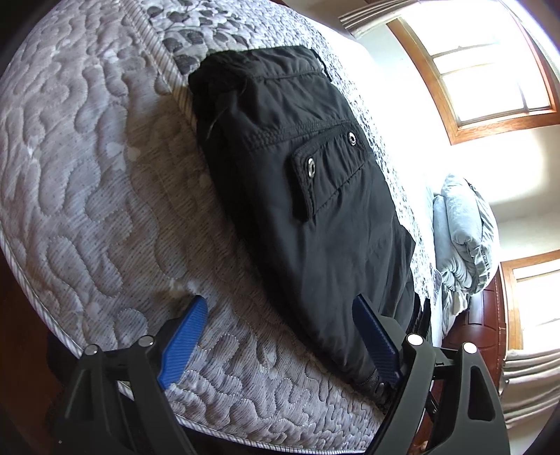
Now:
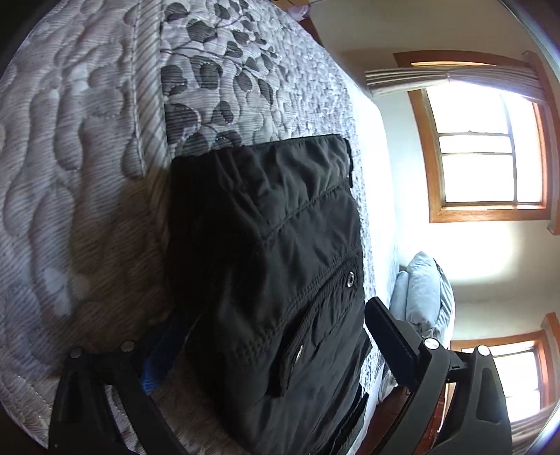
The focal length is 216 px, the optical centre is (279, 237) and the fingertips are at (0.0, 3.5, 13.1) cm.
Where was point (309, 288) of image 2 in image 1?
[307, 126]
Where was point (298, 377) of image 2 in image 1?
[332, 225]
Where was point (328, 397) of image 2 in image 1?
[381, 283]
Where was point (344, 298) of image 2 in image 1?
[353, 155]
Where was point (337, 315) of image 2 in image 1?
[350, 167]
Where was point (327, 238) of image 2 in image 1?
[316, 106]
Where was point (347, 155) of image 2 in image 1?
[317, 58]
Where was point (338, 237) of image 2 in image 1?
[327, 106]
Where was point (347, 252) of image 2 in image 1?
[341, 119]
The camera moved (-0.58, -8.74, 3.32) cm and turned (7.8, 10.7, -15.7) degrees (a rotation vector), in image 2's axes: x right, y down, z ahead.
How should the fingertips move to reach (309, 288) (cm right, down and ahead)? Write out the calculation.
Match in image 1: (307, 126)
Lens distortion: too large to triangulate
Depth ≈ 12.2 cm
Right of the camera ≈ 1.8 cm
Down from the camera ≈ 3.0 cm
Offset = (right, down, depth) − fingertips = (1.8, 3.0, 12.2) − (0.0, 3.5, 13.1) = (1.8, -0.5, -0.9) cm
Between the fingers? yes
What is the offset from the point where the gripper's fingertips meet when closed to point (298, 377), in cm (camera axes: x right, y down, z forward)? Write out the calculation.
Match in image 1: (332, 225)
Lens distortion: too large to triangulate
Depth ≈ 14.0 cm
Right of the camera ≈ 1.5 cm
Down from the camera ≈ 10.8 cm
Offset = (right, down, depth) − fingertips = (1.5, 10.8, 14.0) − (0.0, 3.5, 13.1) = (1.5, 7.3, 0.9) cm
Between the fingers? no
